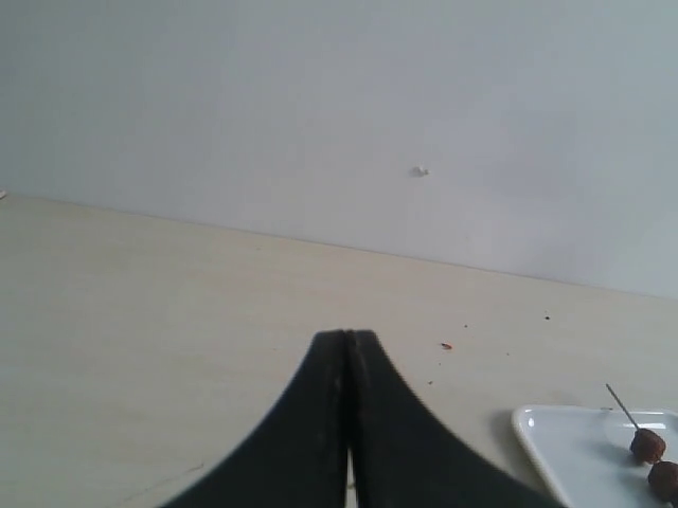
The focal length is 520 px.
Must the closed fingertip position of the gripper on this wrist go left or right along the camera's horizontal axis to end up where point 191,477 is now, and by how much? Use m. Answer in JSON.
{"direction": "left", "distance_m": 0.095}

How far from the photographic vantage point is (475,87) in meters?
0.616

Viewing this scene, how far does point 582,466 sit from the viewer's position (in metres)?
0.409

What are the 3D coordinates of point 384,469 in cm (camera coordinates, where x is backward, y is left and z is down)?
(-6.5, -0.6, 3.0)

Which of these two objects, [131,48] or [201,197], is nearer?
[131,48]

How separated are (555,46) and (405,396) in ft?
2.010

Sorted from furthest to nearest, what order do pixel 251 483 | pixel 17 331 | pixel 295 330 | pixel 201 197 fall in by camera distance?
pixel 201 197
pixel 295 330
pixel 17 331
pixel 251 483

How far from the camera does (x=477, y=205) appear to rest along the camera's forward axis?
2.236 ft

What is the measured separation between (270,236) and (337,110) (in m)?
0.188

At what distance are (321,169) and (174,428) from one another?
0.369m

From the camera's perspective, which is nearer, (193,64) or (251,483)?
(251,483)

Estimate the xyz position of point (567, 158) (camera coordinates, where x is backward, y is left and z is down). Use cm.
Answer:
(-65.7, -28.8, -9.0)

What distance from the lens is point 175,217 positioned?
0.677m

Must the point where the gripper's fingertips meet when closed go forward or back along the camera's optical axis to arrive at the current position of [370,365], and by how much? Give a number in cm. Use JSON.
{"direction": "back", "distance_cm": 2.3}

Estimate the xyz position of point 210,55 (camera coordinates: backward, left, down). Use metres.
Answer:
(-0.592, 0.143, -0.197)

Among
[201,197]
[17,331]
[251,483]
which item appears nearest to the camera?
[251,483]

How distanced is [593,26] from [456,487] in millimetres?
650

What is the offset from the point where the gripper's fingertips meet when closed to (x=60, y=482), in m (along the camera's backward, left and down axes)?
(-0.198, 0.168, 0.120)

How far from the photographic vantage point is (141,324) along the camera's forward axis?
47.2 centimetres

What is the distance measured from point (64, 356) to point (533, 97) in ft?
1.829

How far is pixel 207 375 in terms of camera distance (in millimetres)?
425

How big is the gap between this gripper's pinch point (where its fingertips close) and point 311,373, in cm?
2.7

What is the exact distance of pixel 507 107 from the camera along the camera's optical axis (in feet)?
2.061

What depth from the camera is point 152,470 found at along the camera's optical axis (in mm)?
336

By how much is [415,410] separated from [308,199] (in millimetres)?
596

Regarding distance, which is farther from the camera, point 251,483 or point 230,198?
point 230,198

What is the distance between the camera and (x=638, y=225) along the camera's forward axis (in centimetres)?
70.0
